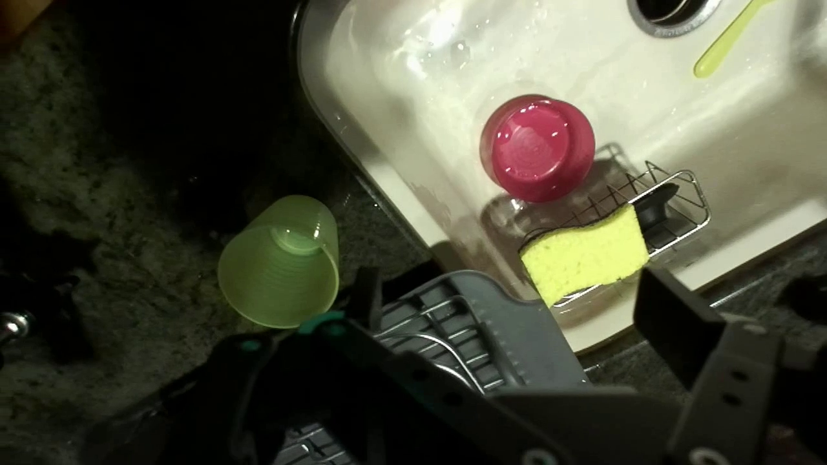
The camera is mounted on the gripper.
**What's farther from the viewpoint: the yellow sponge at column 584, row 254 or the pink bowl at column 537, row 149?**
pink bowl

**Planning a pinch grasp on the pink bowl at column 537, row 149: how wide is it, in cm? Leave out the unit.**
13

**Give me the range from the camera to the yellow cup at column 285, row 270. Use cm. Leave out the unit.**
31

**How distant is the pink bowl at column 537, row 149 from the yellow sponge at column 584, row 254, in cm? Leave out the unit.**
17

